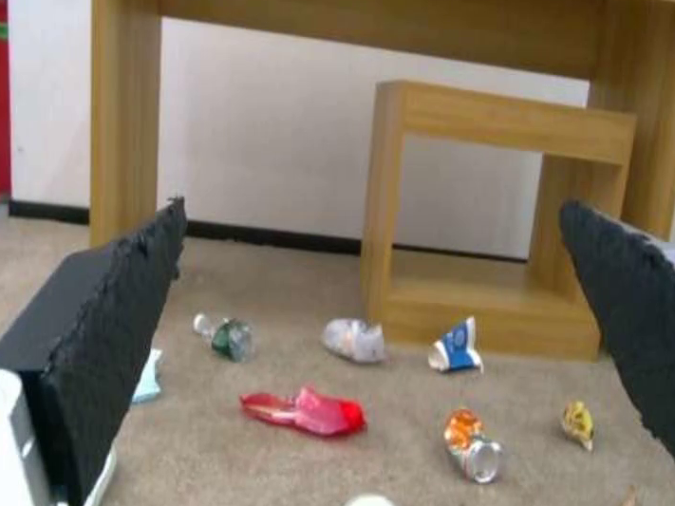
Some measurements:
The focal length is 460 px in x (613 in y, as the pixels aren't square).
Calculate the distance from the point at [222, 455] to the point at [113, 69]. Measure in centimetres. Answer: 67.8
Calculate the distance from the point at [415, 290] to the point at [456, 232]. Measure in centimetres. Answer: 60.9
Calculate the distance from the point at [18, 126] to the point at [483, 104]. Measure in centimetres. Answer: 152.6
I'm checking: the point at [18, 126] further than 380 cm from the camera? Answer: No.
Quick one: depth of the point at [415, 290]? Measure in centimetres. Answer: 116.9
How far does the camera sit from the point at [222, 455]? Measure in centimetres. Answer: 72.6
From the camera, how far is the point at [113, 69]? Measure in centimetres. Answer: 98.5
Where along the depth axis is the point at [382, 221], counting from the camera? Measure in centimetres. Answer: 113.7
